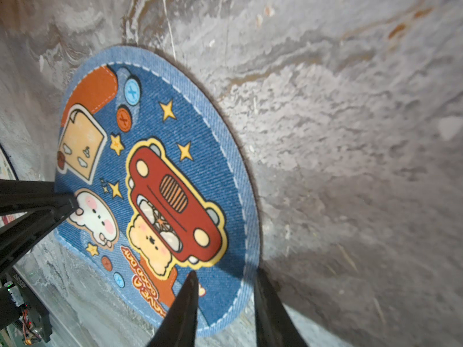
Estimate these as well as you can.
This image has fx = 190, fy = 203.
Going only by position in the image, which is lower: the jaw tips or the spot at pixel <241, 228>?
the jaw tips

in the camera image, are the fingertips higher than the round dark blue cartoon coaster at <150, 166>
no

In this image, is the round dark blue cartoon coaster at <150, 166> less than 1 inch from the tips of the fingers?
no

